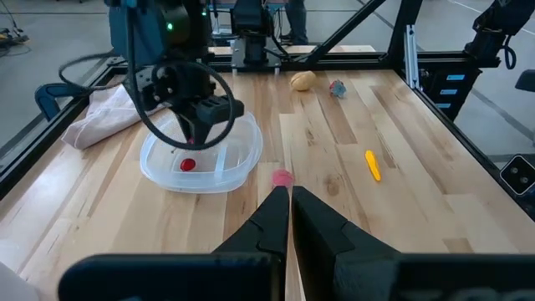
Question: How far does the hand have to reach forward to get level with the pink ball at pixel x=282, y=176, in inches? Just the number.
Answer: 10.9

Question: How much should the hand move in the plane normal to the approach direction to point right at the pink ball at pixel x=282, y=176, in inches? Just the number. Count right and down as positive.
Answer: (0.4, 4.6)

